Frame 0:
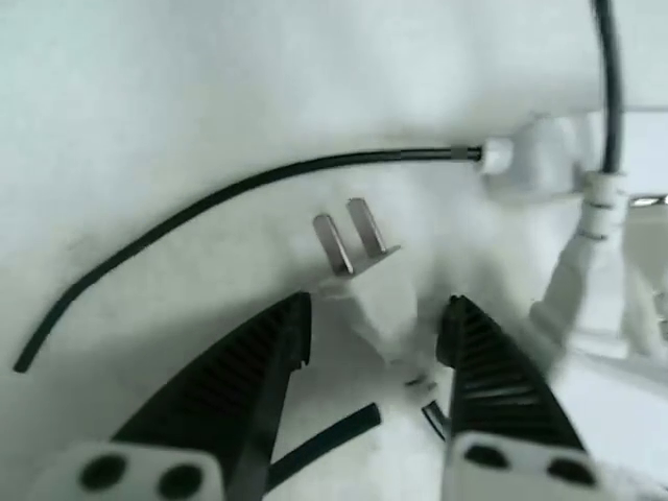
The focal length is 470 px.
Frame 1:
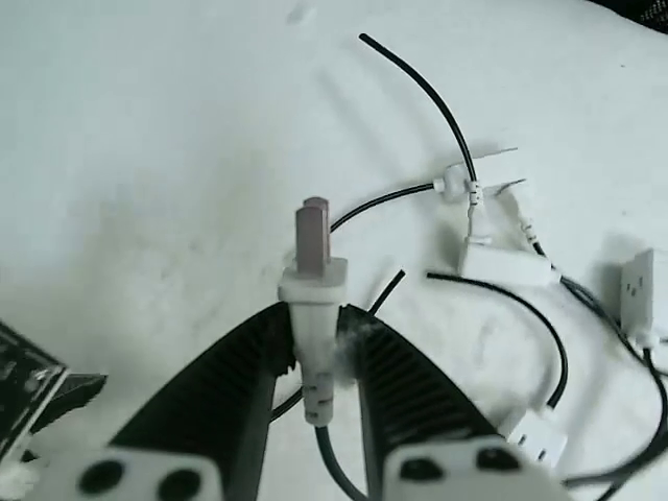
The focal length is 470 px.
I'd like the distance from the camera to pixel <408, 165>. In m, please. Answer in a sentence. Along the camera's viewing axis, pixel <408, 165> is 0.316 m out.
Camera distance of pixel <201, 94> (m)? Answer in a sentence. Seen from the camera, pixel <201, 94> lies at a depth of 0.341 m.
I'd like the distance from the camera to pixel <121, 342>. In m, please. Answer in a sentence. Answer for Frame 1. In camera coordinates, pixel <121, 342> has a depth of 0.298 m.
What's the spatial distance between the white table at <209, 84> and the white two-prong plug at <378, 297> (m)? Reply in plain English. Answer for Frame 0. Straight-line distance, the white table at <209, 84> to the white two-prong plug at <378, 297>: 0.076 m.
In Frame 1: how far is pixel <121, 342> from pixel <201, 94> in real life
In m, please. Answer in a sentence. Pixel <121, 342> lies at a distance from pixel <201, 94> of about 0.180 m.
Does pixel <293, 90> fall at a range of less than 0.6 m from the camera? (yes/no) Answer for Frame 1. Yes.
